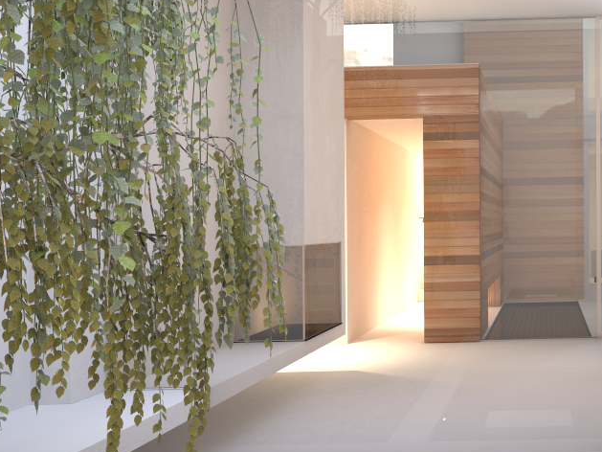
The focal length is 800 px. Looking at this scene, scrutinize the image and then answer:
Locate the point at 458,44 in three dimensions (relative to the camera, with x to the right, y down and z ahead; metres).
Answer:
(0.73, -0.88, 3.85)

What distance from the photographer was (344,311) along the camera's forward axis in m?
4.01

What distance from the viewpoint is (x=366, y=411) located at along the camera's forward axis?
3.98 metres

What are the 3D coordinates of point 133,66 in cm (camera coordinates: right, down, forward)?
(-35, -34, 191)

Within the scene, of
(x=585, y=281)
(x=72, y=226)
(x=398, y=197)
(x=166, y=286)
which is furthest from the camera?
(x=398, y=197)

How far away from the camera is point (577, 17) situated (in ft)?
12.1

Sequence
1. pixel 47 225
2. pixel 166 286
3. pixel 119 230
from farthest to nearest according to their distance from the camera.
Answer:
pixel 166 286, pixel 47 225, pixel 119 230

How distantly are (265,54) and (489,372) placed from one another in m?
1.90

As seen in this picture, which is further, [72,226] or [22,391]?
[22,391]

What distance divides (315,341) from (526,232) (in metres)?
1.15

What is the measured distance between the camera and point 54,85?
5.89 ft

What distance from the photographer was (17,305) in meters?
1.64

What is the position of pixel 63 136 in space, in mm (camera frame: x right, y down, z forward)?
(-469, -184, 1869)

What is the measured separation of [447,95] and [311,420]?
5.59 ft

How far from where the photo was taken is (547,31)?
372 cm

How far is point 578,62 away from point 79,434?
2.62 meters

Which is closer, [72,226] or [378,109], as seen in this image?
[72,226]

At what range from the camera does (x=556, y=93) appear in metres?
3.71

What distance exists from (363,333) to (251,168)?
98cm

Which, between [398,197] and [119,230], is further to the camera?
[398,197]

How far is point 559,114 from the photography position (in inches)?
146

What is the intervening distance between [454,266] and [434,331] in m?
0.33

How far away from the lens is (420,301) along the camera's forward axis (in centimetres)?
390
